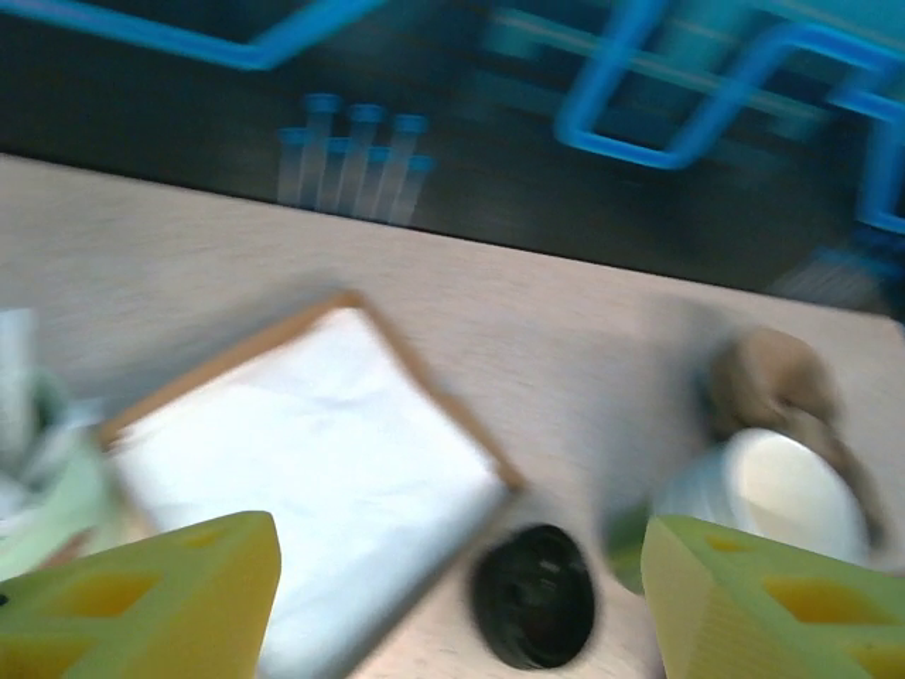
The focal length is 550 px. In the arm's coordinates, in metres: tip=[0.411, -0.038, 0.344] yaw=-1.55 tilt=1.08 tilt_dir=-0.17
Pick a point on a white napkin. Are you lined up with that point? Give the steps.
White napkin: pixel (318, 434)
Spot straight below the gripper: (295, 650)
Gap right in the picture ≈ -0.005 m, after correcting for the viewing angle (in raw pixels, the point is right of the landing spot)
Gap up in the picture ≈ 0.142 m
Picture right, in the arm's axes = (cos(yaw), sin(yaw)) = (cos(-1.55), sin(-1.55)) = (0.021, -1.000)
Picture up, in the arm's axes = (-sin(yaw), cos(yaw)) = (1.000, 0.021)
Move = gap right × picture right + gap up × picture up = -0.005 × (0.021, -1.000) + 0.142 × (1.000, 0.021) = (0.142, 0.008) m
New position = tip + move = (0.411, -0.038) + (0.142, 0.008) = (0.553, -0.030) m
Distance to move = √(0.142² + 0.008²) = 0.142 m
Lined up (within 0.02 m)? 0.142 ≥ 0.02, so no
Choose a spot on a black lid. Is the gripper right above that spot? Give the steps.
Black lid: pixel (532, 587)
Spot straight below the gripper: (295, 650)
Gap right in the picture ≈ 0.150 m
Gap up in the picture ≈ 0.041 m
Picture right, in the arm's axes = (cos(yaw), sin(yaw)) = (cos(-1.55), sin(-1.55)) = (0.021, -1.000)
Picture up, in the arm's axes = (-sin(yaw), cos(yaw)) = (1.000, 0.021)
Move = gap right × picture right + gap up × picture up = 0.150 × (0.021, -1.000) + 0.041 × (1.000, 0.021) = (0.044, -0.149) m
New position = tip + move = (0.411, -0.038) + (0.044, -0.149) = (0.455, -0.187) m
Distance to move = √(0.044² + (-0.149)²) = 0.155 m
Lined up (within 0.02 m)? 0.155 ≥ 0.02, so no
